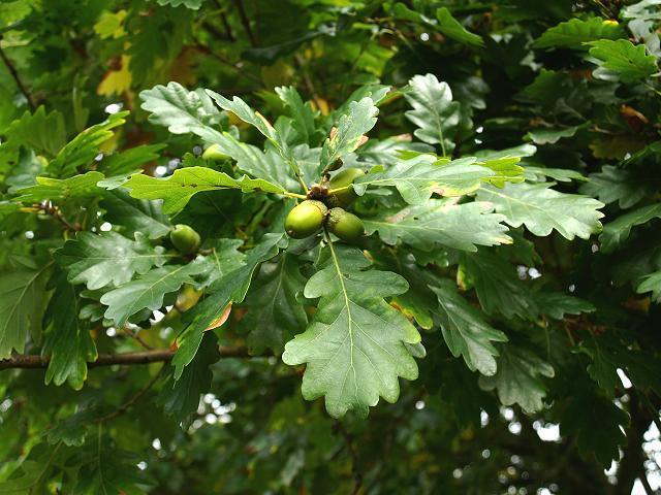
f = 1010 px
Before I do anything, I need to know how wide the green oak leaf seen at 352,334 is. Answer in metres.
It's about 0.067 metres across.

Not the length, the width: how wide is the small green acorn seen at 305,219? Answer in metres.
About 0.017 metres across.

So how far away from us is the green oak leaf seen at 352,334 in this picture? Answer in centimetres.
Looks like 51.1 centimetres.

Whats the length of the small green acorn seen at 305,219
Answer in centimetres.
I'd guess 2.5 centimetres.

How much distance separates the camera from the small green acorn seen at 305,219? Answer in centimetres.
The depth is 52.8 centimetres.

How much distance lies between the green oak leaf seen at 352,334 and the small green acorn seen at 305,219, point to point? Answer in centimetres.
About 6.6 centimetres apart.

